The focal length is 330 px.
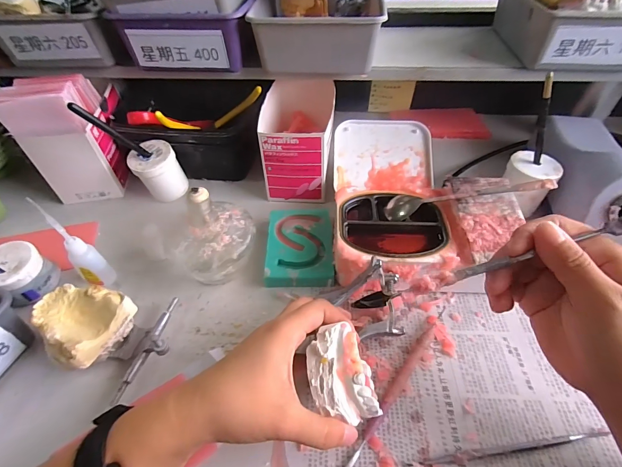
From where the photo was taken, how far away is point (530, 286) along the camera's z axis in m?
0.237

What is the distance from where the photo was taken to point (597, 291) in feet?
0.602

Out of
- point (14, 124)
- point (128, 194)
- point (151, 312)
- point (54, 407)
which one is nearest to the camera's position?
point (54, 407)

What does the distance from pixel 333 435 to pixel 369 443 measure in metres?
0.077

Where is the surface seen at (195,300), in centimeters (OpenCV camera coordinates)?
(-12.5, 7.2, 35.8)

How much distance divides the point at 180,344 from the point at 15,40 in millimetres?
447

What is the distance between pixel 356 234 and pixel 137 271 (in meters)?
0.264

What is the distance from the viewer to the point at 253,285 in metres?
0.365

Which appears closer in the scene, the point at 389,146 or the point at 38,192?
the point at 389,146

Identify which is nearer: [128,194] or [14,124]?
[14,124]

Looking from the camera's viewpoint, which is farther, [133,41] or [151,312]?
[133,41]

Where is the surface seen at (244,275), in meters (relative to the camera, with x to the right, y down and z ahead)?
(-0.074, 0.047, 0.371)

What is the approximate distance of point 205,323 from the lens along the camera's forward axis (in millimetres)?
337

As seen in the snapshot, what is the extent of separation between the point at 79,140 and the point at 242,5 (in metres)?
0.259

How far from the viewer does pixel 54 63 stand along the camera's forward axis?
1.484 feet

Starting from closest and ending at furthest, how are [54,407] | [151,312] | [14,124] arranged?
[54,407] → [151,312] → [14,124]

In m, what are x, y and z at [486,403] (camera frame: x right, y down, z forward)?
(0.150, 0.145, 0.283)

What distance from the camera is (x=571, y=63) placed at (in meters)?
0.392

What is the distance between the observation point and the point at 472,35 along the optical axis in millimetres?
493

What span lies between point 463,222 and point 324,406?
0.741ft

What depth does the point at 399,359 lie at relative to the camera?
0.309m

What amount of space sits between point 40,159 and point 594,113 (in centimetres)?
78.0

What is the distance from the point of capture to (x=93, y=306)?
0.302 metres
